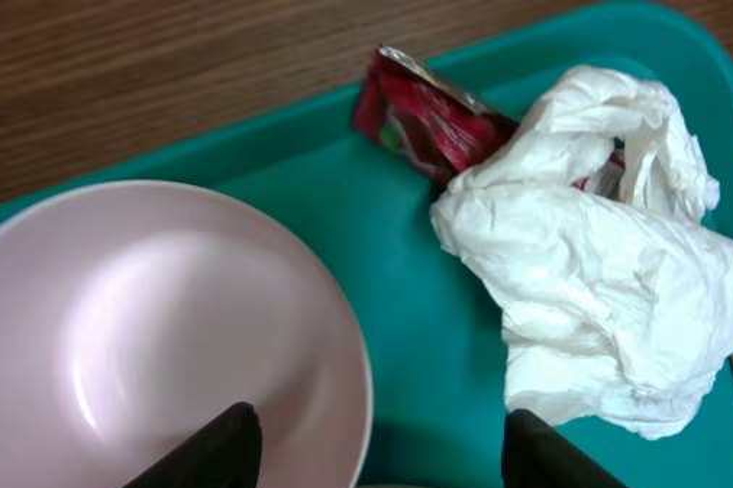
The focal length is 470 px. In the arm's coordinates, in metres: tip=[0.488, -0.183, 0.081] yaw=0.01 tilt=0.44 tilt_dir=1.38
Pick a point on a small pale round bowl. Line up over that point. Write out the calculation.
Small pale round bowl: at (139, 309)
Spot straight below the gripper: (367, 380)
Offset right in the image ~ -0.076 m
Offset up in the image ~ 0.015 m
Image right, in the arm's axes = (cos(yaw), sin(yaw)) = (cos(0.01), sin(0.01)) = (1.000, 0.010)
Image up, in the arm's axes = (-sin(yaw), cos(yaw)) = (-0.010, 1.000)
Move = offset right * image right + offset up * image up = -0.076 * (1.000, 0.010) + 0.015 * (-0.010, 1.000) = (-0.076, 0.014) m
New position = tip + move = (0.488, -0.183) + (-0.076, 0.014) = (0.412, -0.169) m
Distance to move = sqrt((-0.076)**2 + 0.014**2) = 0.077 m
Lined up to begin with (within 0.02 m)? 0.077 >= 0.02, so no
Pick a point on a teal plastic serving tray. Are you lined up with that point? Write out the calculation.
Teal plastic serving tray: at (287, 160)
Spot straight below the gripper: (367, 380)
Offset right in the image ~ -0.027 m
Offset up in the image ~ 0.069 m
Image right, in the arm's axes = (cos(yaw), sin(yaw)) = (cos(0.01), sin(0.01)) = (1.000, 0.010)
Image up, in the arm's axes = (-sin(yaw), cos(yaw)) = (-0.010, 1.000)
Move = offset right * image right + offset up * image up = -0.027 * (1.000, 0.010) + 0.069 * (-0.010, 1.000) = (-0.028, 0.069) m
New position = tip + move = (0.488, -0.183) + (-0.028, 0.069) = (0.460, -0.114) m
Distance to move = sqrt((-0.028)**2 + 0.069**2) = 0.074 m
Lined up (within 0.02 m)? 0.074 >= 0.02, so no
